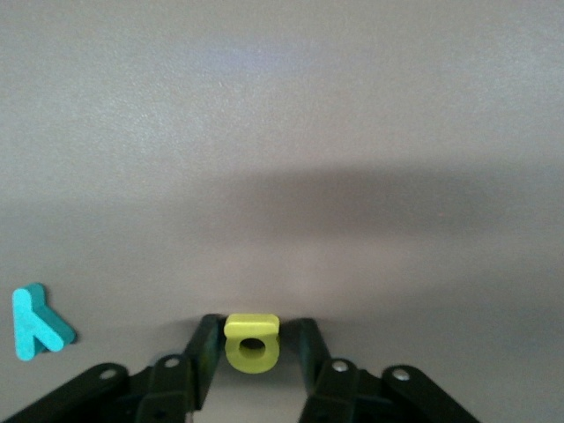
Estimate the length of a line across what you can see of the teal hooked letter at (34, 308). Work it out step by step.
Real size ≈ 3.0 cm
Edge pixels: (27, 286), (47, 348)
Apparent size = √((47 − 27)² + (348 − 286)²) = 65 px
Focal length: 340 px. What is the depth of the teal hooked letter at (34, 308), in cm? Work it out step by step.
Depth = focal length × real size ÷ apparent size = 340 × 3.0 ÷ 65 = 15.7 cm
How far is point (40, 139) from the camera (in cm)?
14.5
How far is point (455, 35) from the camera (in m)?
0.13
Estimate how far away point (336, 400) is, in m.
0.09
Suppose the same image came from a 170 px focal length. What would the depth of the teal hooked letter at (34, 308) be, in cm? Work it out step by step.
Depth = focal length × real size ÷ apparent size = 170 × 3.0 ÷ 65 = 7.8 cm
